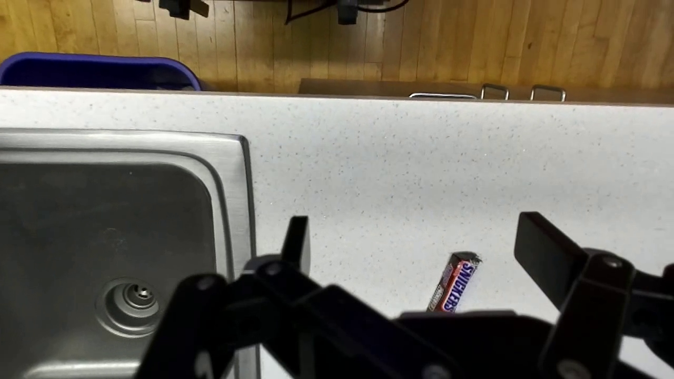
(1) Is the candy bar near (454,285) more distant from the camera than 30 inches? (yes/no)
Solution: No
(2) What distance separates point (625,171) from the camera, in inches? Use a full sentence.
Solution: Measured from the camera, point (625,171) is 19.1 inches away.
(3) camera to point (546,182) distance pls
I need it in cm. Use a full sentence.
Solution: The camera is separated from point (546,182) by 48.1 centimetres.
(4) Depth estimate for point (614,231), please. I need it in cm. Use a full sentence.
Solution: In this image, the depth of point (614,231) is roughly 51.3 centimetres.
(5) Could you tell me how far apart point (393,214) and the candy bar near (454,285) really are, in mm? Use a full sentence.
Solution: The distance from point (393,214) to the candy bar near (454,285) is 123 millimetres.
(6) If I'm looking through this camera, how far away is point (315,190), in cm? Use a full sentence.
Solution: Point (315,190) has a depth from the camera of 46.0 centimetres.
